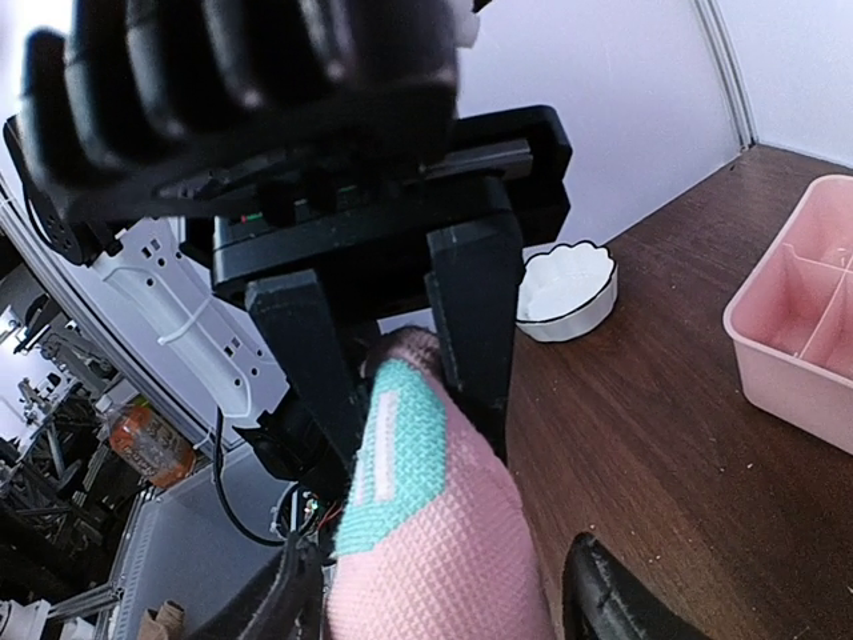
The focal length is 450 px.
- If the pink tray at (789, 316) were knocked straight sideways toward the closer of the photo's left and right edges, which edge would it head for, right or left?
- right
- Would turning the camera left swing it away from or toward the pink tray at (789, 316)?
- away from
